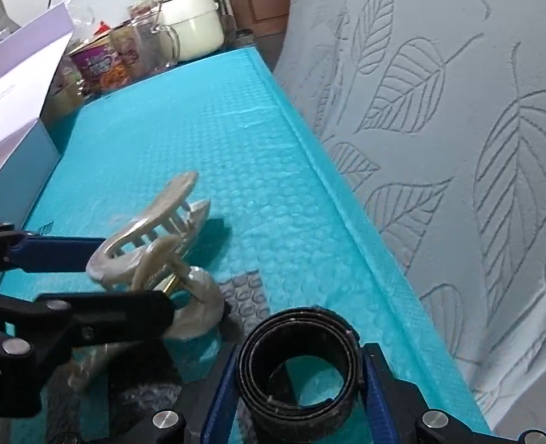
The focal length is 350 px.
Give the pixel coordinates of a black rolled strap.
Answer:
(303, 406)

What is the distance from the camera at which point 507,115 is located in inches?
7.84

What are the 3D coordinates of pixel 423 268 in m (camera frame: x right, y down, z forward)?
(0.128, 0.038, 0.278)

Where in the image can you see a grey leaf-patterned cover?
[536, 128]

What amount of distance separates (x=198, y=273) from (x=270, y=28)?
400.5cm

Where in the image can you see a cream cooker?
(189, 8)

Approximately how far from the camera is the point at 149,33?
1.461ft

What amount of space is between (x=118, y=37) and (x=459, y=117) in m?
0.495

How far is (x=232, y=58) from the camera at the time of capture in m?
0.397

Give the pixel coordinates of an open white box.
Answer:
(7, 116)

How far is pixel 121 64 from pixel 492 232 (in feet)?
1.843

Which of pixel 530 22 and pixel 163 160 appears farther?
pixel 163 160

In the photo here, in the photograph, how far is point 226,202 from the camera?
0.210m

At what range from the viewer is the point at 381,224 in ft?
1.089

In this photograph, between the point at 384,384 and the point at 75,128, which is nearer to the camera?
the point at 384,384

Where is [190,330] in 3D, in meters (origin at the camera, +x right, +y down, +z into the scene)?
(-0.036, 0.046, 0.142)

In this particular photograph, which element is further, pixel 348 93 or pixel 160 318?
pixel 348 93

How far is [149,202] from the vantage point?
9.19 inches

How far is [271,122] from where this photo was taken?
10.36 inches

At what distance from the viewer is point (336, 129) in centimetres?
42.2
